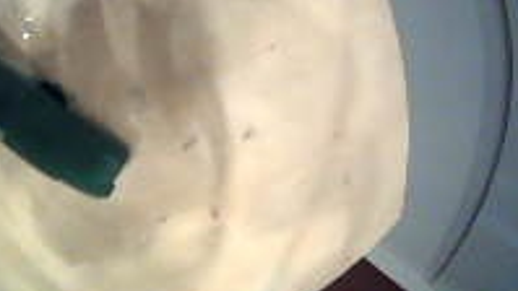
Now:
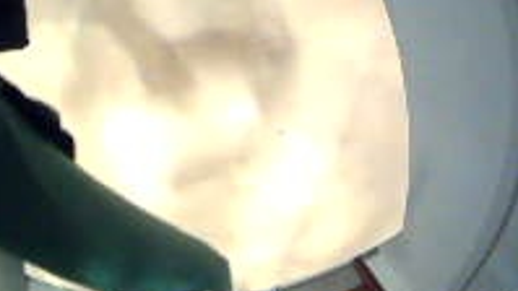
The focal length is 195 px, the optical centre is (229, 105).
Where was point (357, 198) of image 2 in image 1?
[360, 201]
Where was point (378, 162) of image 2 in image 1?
[381, 148]
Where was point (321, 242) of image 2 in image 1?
[320, 265]
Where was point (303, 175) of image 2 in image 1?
[288, 195]
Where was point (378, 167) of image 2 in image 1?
[381, 154]
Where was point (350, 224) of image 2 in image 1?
[352, 233]
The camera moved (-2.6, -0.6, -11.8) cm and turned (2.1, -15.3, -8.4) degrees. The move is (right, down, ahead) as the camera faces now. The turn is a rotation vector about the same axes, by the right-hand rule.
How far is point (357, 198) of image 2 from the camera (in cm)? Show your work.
Same point in image 1: (360, 201)
Lens distortion: too large to triangulate
Depth by eye: about 25.0 cm
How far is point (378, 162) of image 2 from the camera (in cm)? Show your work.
Same point in image 1: (381, 148)
Lens distortion: too large to triangulate
Depth by eye: about 24.4 cm
